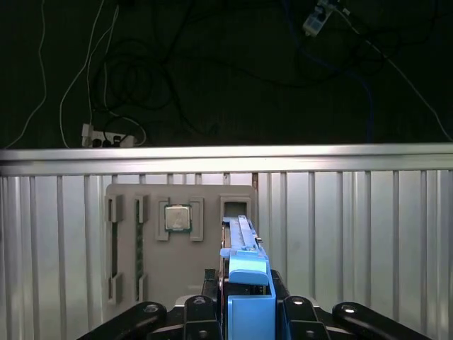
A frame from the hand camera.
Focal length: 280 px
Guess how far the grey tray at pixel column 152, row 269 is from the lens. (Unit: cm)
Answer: 39.0
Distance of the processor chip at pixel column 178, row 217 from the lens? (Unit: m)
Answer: 0.376
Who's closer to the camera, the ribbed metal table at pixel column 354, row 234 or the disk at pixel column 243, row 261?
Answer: disk
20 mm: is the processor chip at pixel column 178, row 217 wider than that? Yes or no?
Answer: Yes.
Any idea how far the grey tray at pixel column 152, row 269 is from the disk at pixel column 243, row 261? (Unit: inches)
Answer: 11.5
